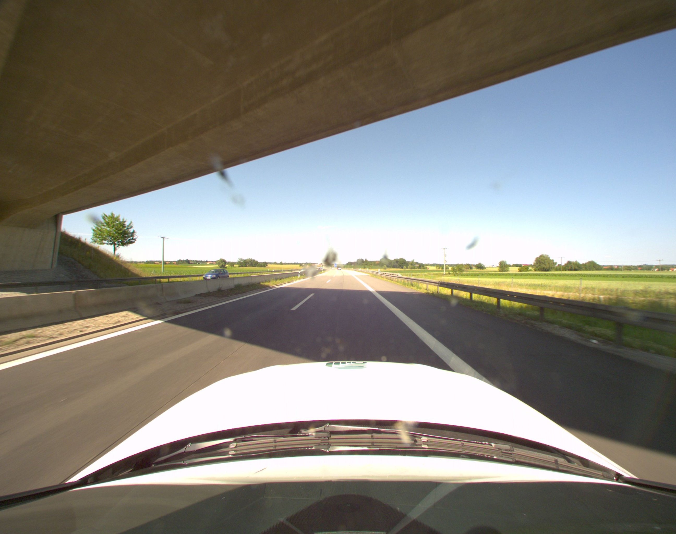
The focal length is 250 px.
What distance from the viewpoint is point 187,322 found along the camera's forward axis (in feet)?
24.2

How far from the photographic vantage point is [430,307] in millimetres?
9357

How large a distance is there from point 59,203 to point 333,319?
66.5 feet

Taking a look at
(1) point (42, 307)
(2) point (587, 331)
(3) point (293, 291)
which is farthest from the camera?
(3) point (293, 291)

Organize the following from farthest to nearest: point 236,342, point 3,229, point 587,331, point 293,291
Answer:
1. point 3,229
2. point 293,291
3. point 587,331
4. point 236,342

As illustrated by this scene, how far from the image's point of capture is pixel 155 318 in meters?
8.41

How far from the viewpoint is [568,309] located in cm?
585

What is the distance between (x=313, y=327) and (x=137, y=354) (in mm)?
3522

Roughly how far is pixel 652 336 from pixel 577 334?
5.24 ft

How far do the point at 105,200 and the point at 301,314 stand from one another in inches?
621

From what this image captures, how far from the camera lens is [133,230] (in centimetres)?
3516

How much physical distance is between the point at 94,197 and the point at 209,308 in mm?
11570

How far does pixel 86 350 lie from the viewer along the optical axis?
505 cm

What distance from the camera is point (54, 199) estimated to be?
50.7ft

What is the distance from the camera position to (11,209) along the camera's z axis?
18.9m

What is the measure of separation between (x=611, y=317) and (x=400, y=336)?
400 cm

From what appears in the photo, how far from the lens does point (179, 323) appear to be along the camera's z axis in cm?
737

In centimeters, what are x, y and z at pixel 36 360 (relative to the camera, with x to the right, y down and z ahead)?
(-543, 166, 448)

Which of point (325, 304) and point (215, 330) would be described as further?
point (325, 304)

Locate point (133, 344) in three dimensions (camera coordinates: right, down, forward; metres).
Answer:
(-4.38, 1.63, 5.29)

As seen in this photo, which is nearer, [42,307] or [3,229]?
[42,307]

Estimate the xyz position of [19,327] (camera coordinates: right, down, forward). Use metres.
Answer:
(-7.71, 1.46, 6.04)

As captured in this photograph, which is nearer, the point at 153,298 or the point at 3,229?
the point at 153,298
